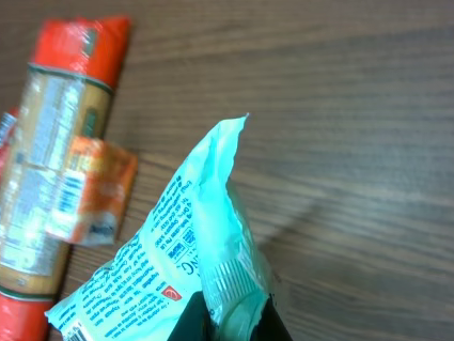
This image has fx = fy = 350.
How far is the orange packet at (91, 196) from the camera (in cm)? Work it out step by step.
Physical size ≈ 7.4 cm
Opposite edges: (77, 244), (107, 143)
Size in the image = √((107 − 77)² + (244 − 143)²) = 105 px
Distance = focal length × physical size ÷ size in the image = 350 × 7.4 ÷ 105 = 24.7 cm
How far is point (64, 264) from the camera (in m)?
0.293
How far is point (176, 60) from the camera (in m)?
0.294
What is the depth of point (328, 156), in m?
0.241
